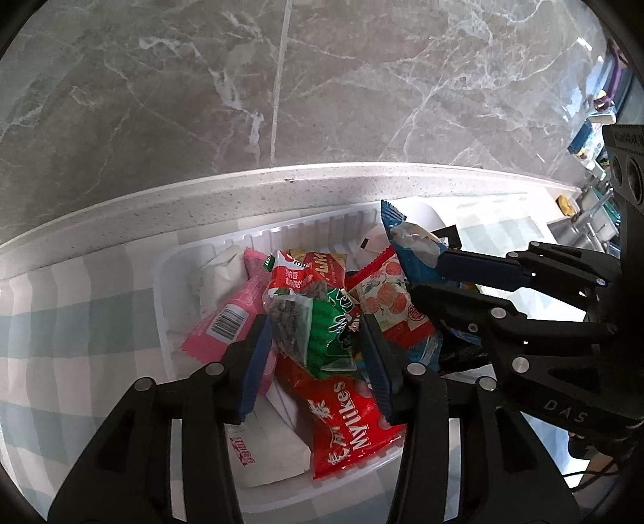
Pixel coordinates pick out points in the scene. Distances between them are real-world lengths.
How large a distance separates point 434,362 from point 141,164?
253 mm

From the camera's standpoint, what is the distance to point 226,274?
16.8 cm

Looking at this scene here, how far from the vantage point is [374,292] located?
0.152 metres

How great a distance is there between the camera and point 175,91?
0.361 feet

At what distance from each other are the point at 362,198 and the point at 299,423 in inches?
8.12

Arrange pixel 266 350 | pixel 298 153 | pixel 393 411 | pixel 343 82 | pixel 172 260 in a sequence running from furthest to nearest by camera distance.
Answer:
pixel 298 153 → pixel 172 260 → pixel 343 82 → pixel 266 350 → pixel 393 411

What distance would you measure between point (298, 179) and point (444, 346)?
7.17 inches

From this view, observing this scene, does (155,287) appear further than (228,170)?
No

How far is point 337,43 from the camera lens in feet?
0.376

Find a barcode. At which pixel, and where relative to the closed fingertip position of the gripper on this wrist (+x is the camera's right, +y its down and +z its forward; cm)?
(225, 319), offset (-4.8, -0.2, -0.5)

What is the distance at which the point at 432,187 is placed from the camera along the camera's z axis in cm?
25.7

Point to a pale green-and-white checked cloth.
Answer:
(60, 323)

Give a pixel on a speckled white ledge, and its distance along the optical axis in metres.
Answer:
(281, 186), 0.197 metres

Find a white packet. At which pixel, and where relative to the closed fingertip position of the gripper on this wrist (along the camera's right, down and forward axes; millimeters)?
(265,448), offset (-29, 79, -16)

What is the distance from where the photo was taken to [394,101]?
0.166 meters

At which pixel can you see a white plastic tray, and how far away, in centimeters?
(161, 282), 15.8 centimeters

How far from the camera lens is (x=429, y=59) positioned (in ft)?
0.432

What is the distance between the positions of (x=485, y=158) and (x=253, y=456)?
1.309 feet

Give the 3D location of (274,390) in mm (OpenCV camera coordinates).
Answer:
(-29, 95, 159)

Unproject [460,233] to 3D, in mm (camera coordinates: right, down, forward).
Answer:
(187, -31, 278)

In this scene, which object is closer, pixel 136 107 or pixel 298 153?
pixel 136 107

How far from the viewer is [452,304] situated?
0.102 meters
